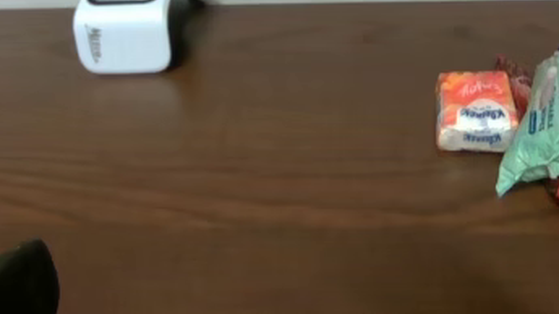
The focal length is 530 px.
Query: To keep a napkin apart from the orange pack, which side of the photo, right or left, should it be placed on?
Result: left
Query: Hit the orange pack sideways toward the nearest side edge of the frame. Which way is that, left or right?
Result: right
